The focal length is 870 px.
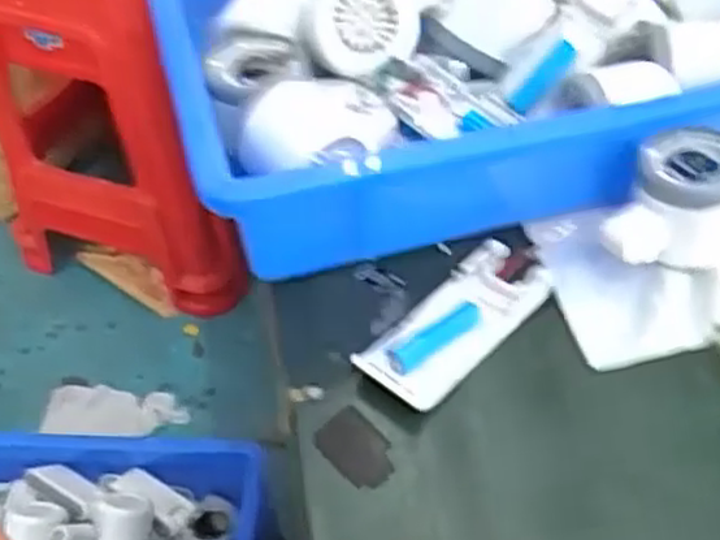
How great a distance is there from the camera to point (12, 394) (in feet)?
4.436

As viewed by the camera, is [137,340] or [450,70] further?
[137,340]

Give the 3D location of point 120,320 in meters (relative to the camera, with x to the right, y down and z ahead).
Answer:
(-0.364, 0.081, 1.391)

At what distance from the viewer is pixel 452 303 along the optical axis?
16.62 inches

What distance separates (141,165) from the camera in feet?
4.086

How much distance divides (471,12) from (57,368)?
1031 millimetres

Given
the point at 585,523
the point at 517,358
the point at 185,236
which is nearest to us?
the point at 585,523

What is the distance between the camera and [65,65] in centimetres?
115.6

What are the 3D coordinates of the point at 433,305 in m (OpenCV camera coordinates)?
(0.037, 0.018, 0.425)

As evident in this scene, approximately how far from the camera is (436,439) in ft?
1.257

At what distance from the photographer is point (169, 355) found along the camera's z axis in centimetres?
135.1

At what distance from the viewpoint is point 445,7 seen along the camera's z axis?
19.77 inches

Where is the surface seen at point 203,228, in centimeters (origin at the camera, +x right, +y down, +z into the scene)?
(-22.1, -5.8, 129.6)

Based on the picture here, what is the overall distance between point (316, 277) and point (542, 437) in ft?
0.468

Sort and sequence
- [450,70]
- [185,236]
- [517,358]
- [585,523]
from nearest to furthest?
[585,523] < [517,358] < [450,70] < [185,236]

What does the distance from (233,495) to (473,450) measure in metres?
0.692

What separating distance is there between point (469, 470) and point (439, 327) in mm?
74

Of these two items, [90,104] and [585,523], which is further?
[90,104]

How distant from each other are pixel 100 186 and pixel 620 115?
102.1cm

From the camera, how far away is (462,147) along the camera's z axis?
1.316 ft

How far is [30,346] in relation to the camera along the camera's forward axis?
1.377 meters

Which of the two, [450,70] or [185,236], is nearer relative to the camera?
[450,70]

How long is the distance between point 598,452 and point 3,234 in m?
1.364
